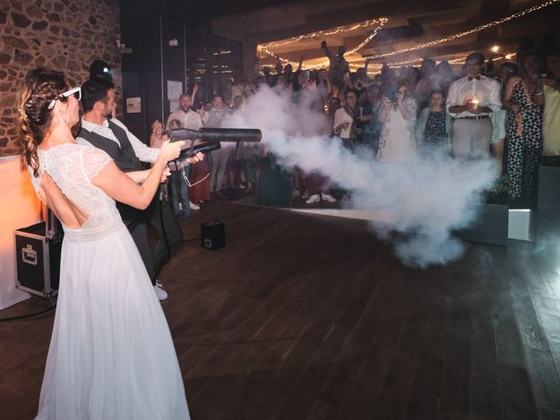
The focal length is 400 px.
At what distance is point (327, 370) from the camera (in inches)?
94.5

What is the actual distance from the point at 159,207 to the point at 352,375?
6.00ft

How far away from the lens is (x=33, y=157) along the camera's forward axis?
1.59 m

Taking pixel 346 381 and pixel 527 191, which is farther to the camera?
pixel 527 191

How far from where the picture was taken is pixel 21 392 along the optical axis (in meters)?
2.19

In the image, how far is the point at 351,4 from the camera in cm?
978

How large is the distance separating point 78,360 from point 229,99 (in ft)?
21.7

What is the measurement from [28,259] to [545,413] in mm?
3638

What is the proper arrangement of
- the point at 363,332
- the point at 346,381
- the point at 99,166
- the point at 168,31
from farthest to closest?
the point at 168,31
the point at 363,332
the point at 346,381
the point at 99,166

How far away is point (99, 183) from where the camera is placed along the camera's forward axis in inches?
60.3

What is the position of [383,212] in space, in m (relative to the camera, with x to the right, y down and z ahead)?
(1.54, 0.04, 5.97)

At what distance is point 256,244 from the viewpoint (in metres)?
4.94

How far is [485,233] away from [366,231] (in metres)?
1.45

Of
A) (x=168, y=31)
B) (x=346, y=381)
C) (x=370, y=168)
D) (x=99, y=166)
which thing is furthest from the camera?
(x=168, y=31)

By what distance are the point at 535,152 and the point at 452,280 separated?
8.96ft

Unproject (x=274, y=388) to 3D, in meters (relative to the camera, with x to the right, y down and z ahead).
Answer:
(-0.03, 0.99, 2.23)

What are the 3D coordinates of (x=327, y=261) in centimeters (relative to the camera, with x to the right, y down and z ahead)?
(51, 55, 434)

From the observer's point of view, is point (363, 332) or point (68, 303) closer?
point (68, 303)

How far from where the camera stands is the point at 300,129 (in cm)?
669

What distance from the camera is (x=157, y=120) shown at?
23.4 feet

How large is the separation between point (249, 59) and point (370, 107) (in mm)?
6106

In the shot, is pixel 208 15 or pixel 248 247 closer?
pixel 248 247

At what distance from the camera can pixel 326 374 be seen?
7.73ft
